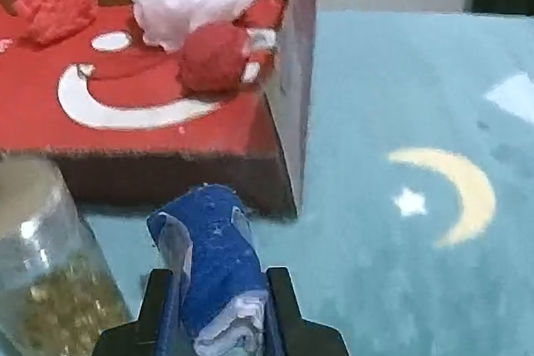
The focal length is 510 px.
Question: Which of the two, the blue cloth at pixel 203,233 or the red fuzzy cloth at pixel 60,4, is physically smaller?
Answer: the blue cloth

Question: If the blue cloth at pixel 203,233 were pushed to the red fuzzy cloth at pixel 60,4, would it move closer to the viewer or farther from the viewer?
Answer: farther

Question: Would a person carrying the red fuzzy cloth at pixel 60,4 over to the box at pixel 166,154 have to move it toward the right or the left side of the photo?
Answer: right

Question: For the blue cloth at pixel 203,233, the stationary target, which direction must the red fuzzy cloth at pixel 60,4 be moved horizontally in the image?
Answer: right

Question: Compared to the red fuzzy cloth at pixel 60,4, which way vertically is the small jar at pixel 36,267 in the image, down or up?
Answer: down

